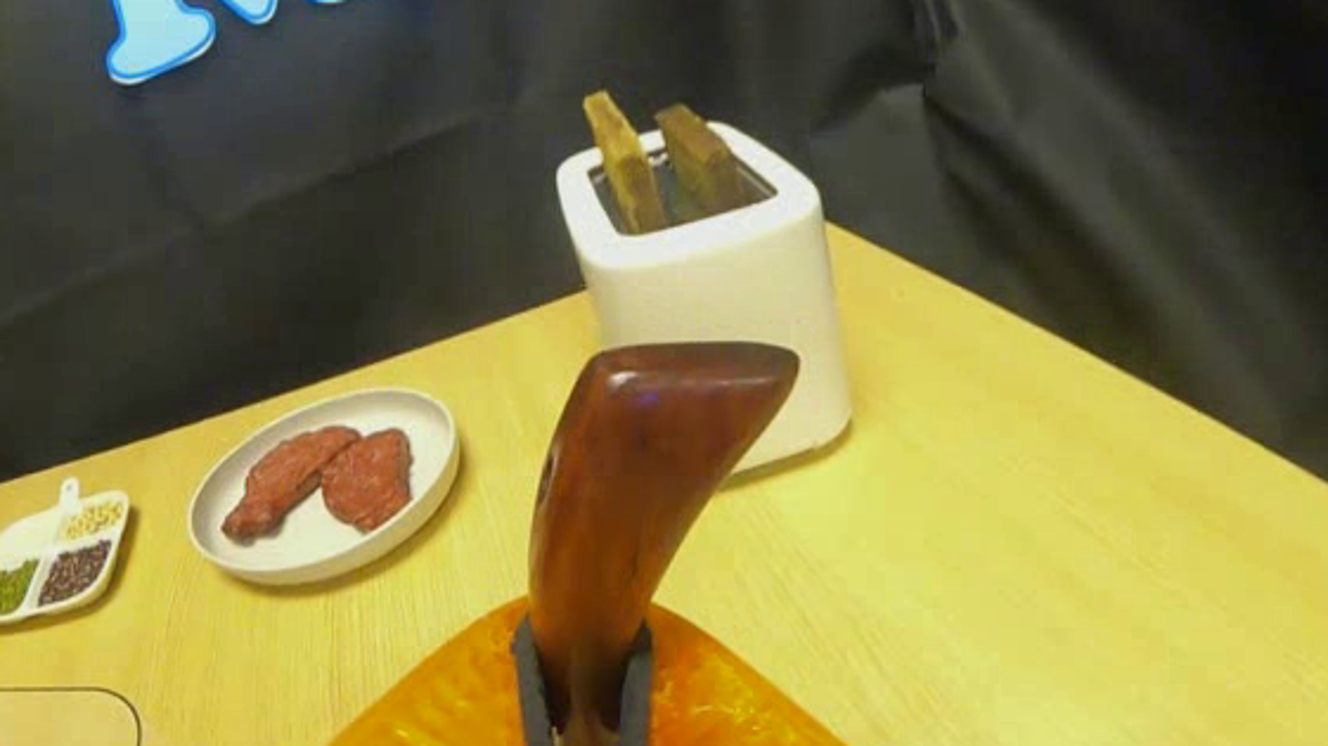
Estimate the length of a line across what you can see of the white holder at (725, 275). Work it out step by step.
Real span ≈ 11.1 cm
Opposite edges: (599, 326), (829, 272)
Span in pixels = √((829 - 599)² + (326 - 272)²) = 236 px
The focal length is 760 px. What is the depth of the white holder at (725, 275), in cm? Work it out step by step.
Depth = focal length × real span / span in pixels = 760 × 11.1 / 236 = 35.7 cm
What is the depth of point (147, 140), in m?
0.64
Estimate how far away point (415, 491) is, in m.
0.46
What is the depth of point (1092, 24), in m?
0.65
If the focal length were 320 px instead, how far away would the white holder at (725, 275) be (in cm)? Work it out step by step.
Depth = focal length × real span / span in pixels = 320 × 11.1 / 236 = 15.1 cm
